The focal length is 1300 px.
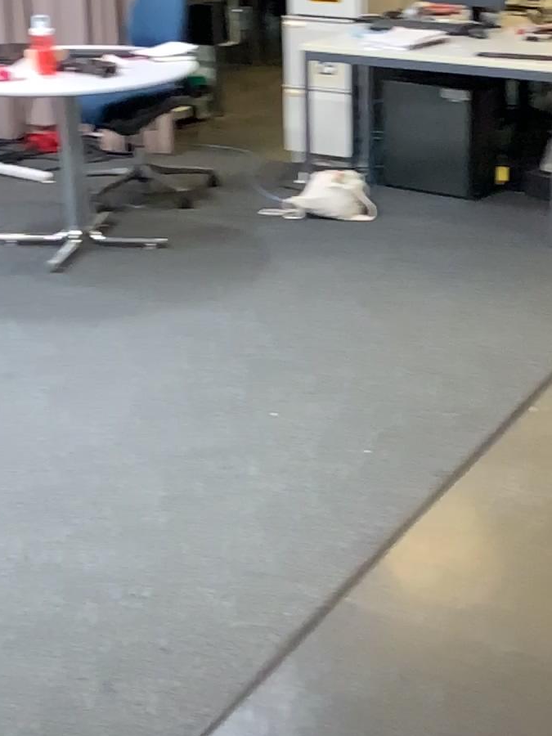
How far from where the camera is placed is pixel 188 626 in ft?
9.12

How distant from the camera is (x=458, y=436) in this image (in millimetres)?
3551

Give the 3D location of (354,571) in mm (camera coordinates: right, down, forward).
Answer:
(177, 454, 2954)

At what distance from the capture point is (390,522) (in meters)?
3.15

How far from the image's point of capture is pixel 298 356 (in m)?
4.11

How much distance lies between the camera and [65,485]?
3.37 meters

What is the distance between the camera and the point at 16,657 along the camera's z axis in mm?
2702

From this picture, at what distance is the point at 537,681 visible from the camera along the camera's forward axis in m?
2.56

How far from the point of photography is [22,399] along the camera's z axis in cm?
387

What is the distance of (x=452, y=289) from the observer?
15.2 feet
